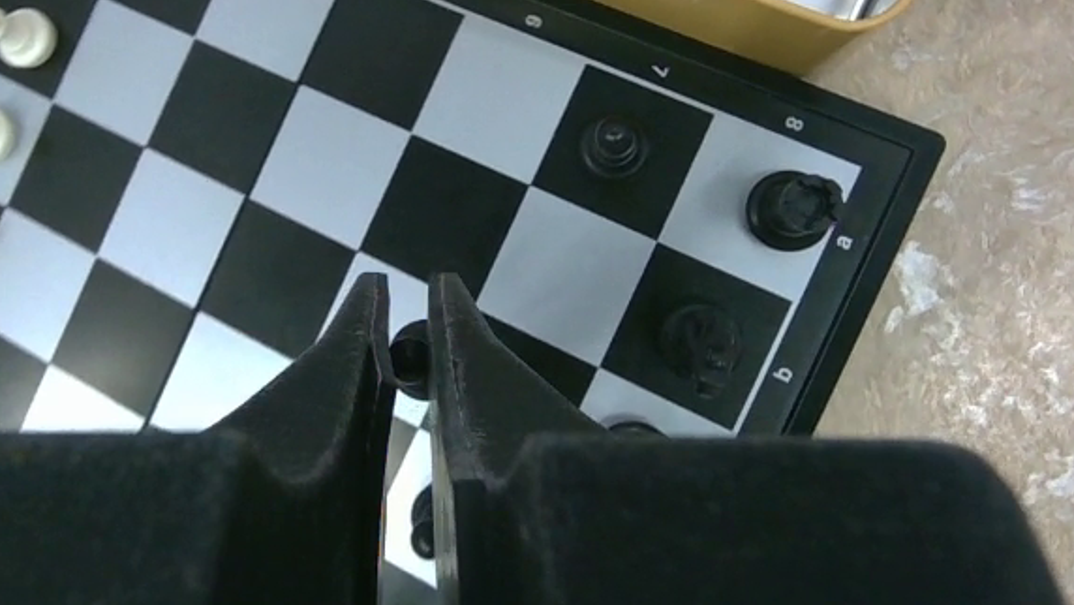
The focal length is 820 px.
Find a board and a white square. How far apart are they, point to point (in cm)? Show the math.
Board: pixel (318, 96), depth: about 20.5 cm
White square: pixel (335, 156), depth: about 20.3 cm
Gap in the image plane: about 1.6 cm
Depth gap = 20.5 - 20.3 = 0.2 cm
Distance = sqrt(gap in the image plane^2 + depth gap^2) = sqrt(1.6^2 + 0.2^2) = 1.6 cm
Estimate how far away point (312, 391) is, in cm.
9.0
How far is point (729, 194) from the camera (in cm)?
18.2
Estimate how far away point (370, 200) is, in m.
0.200
